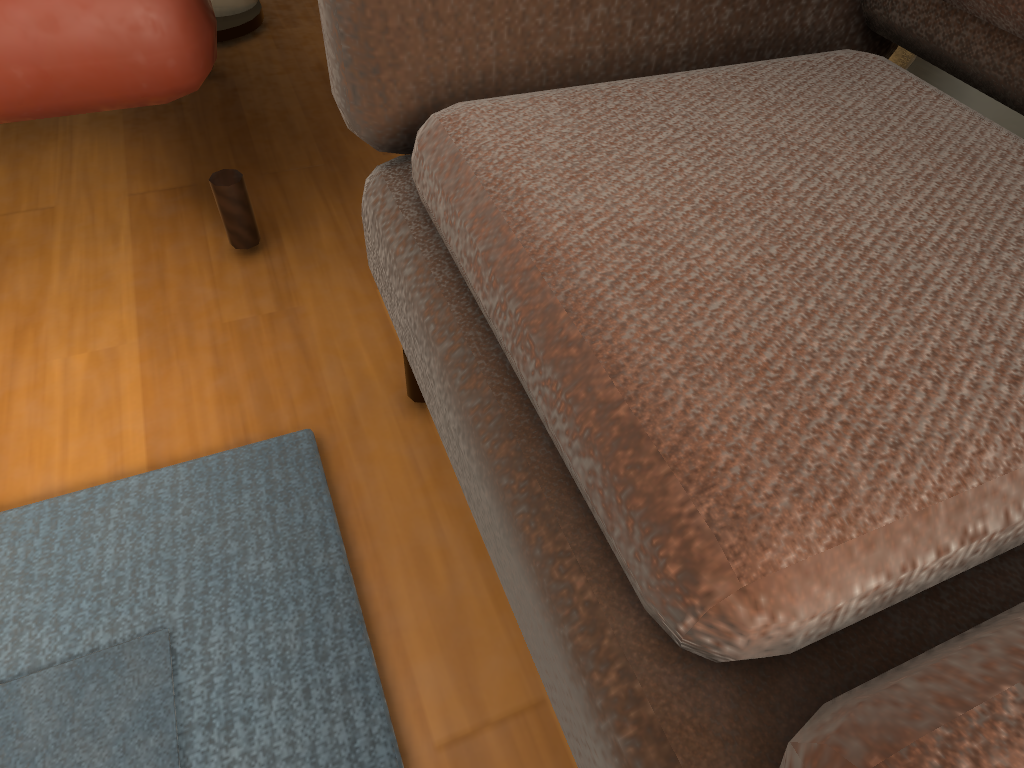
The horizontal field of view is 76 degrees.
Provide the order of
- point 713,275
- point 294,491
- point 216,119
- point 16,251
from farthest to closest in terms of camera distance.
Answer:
point 216,119
point 16,251
point 294,491
point 713,275

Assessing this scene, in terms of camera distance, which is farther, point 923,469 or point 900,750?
point 923,469

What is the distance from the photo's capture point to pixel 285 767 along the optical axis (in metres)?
0.70

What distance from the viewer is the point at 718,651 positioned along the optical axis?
384 millimetres

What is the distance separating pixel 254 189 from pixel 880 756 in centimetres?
148.0

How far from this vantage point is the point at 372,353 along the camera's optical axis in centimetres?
113.7

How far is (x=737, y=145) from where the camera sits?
2.116 feet

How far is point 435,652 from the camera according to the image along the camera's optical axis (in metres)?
0.81

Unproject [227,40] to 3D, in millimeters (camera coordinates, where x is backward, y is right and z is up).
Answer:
(-1889, -828, 999)

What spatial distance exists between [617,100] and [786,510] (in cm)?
49.3

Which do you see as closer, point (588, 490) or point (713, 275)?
point (588, 490)

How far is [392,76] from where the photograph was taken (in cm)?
69.6

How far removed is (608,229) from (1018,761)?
416 millimetres

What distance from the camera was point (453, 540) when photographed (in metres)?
0.92

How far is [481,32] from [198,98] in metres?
1.31

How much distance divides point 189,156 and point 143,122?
20.9cm

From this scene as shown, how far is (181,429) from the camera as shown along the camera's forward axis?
1010mm

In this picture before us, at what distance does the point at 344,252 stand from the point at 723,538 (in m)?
1.11

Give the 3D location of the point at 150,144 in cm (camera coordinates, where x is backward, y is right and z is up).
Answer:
(-152.7, -85.0, 56.3)

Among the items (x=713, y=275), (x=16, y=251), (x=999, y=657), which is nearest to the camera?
(x=999, y=657)

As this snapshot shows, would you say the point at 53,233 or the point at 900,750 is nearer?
the point at 900,750

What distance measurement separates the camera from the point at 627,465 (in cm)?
41.7

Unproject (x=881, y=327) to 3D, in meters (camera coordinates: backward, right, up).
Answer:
(-0.482, 0.274, 0.042)
